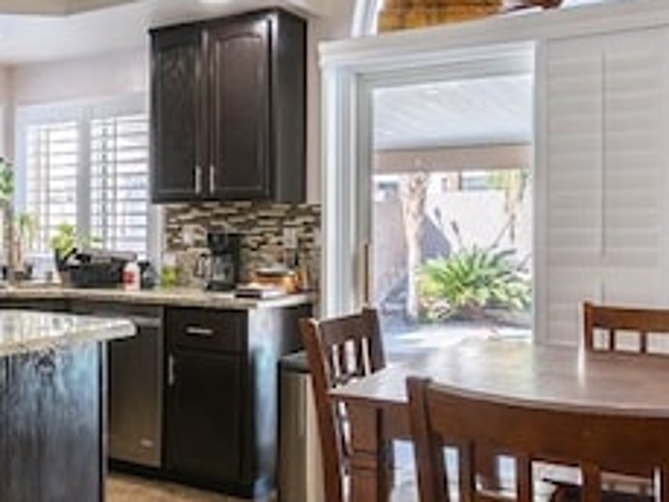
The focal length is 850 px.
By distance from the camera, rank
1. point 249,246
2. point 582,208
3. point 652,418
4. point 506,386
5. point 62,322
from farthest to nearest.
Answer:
point 249,246 > point 582,208 > point 62,322 > point 506,386 > point 652,418

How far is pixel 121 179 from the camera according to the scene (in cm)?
508

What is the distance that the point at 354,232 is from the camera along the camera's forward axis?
4.34 meters

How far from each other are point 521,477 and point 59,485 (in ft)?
5.78

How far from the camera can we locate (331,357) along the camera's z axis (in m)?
2.19

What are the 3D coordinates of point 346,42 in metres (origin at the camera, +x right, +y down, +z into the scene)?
(0.03, -1.00, 4.13)

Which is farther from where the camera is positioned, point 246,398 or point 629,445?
point 246,398

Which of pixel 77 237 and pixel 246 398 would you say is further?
pixel 77 237

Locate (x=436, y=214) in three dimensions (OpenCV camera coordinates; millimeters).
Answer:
(444, -174, 4193)

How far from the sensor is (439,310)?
4210 millimetres

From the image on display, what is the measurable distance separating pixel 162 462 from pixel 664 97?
2681 millimetres

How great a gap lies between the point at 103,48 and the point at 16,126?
0.95 m

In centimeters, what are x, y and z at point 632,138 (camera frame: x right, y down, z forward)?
(113, -45, 366)

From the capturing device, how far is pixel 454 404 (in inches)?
53.9

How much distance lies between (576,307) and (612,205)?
1.44 feet

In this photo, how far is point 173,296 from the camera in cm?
406

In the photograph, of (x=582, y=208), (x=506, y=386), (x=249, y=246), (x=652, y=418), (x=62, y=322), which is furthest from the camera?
(x=249, y=246)

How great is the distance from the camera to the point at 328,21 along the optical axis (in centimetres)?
427

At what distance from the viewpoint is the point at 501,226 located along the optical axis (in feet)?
13.3

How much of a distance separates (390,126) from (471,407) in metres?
3.09

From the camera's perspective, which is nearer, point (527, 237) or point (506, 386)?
point (506, 386)

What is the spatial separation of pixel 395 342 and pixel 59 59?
280cm

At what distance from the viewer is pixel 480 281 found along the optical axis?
4094 millimetres
